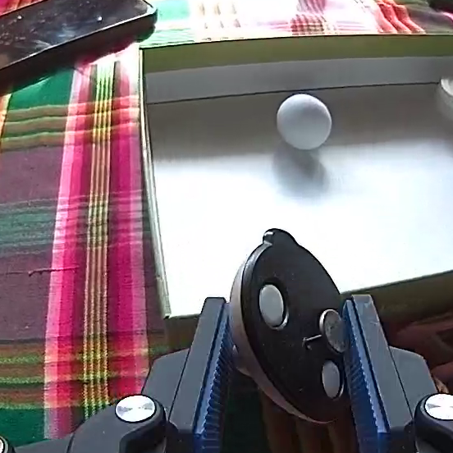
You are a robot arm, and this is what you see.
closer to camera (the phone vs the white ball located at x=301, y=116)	white ball
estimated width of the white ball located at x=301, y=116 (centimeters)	2.5
